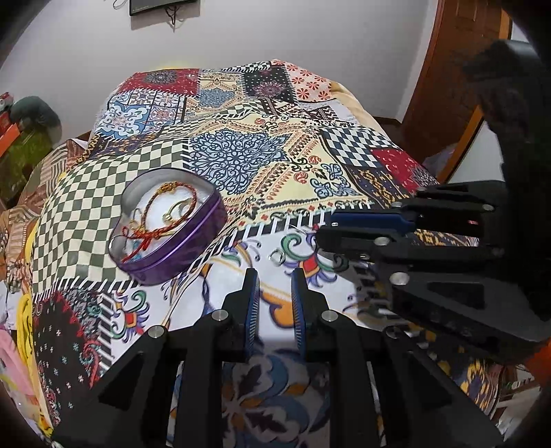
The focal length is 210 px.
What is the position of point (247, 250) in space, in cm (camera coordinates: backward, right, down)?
(-13.7, -1.9, 1.8)

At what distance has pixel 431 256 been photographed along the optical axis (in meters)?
0.071

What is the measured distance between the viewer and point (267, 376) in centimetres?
8.6

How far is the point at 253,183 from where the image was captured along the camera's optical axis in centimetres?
18.8

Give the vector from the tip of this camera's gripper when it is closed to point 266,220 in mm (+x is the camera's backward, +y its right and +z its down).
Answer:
(-24, -7, -36)

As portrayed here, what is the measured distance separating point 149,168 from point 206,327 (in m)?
0.216

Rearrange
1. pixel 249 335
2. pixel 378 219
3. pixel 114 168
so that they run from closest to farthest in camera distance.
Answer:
1. pixel 249 335
2. pixel 378 219
3. pixel 114 168

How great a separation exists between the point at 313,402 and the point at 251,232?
0.375ft

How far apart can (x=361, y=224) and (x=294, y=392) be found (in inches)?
4.03

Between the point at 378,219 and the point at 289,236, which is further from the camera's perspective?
the point at 289,236

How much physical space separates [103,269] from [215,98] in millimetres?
521

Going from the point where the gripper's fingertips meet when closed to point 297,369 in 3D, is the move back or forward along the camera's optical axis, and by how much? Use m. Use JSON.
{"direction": "back", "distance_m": 0.041}

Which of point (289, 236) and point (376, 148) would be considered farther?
point (376, 148)

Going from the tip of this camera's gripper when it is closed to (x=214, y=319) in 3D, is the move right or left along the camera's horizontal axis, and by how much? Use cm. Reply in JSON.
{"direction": "left", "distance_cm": 2.4}

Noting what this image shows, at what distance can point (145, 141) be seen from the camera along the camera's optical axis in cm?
28.8

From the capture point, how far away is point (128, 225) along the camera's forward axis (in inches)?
5.74

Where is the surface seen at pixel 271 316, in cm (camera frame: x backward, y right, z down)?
(-11.1, -0.3, 5.3)

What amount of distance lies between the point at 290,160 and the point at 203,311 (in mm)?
162

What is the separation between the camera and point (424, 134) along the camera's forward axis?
143.3 centimetres

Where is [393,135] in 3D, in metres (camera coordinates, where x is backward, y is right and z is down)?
(-1.677, 1.118, -0.822)

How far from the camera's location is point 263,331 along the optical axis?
10.5 centimetres

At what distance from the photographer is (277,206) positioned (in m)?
0.163

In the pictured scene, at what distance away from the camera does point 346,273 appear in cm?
13.3

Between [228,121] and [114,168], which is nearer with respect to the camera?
[114,168]

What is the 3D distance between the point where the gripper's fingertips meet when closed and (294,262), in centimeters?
1.6

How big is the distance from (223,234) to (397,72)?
6.984ft

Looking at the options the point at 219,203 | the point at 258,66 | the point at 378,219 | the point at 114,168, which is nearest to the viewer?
the point at 378,219
